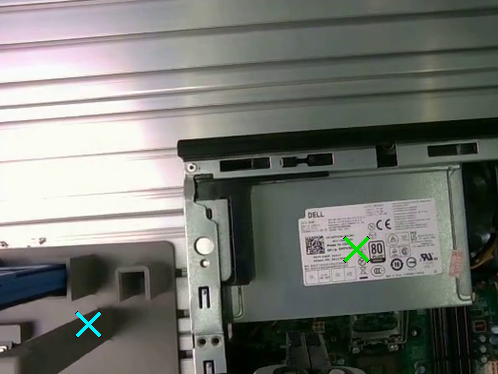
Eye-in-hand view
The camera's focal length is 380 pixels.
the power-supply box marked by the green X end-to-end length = 11.7 centimetres
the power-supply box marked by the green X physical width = 7.8 centimetres
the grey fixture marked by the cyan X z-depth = 32.2 centimetres
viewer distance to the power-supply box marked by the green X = 20.9 centimetres
